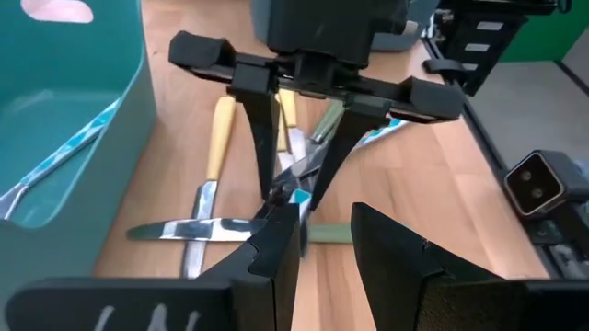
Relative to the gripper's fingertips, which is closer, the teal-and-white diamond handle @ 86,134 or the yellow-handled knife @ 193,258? yellow-handled knife
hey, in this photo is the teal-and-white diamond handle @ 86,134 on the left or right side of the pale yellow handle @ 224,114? left
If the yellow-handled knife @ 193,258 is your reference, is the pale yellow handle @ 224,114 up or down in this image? up
